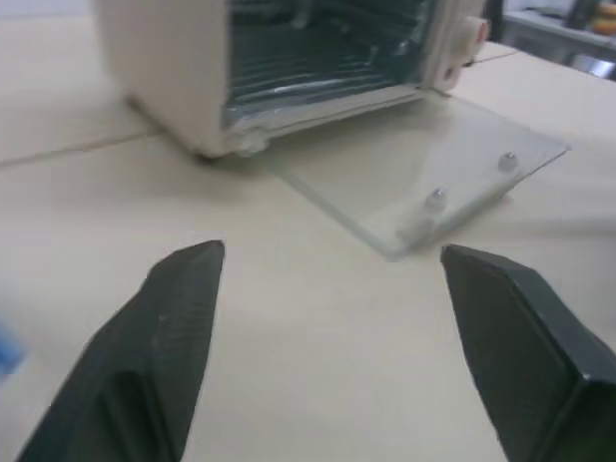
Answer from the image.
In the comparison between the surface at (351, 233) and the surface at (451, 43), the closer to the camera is the surface at (351, 233).
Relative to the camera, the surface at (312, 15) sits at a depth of forty-six centimetres.
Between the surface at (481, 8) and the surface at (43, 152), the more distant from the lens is the surface at (481, 8).
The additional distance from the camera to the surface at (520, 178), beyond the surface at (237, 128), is seven centimetres.
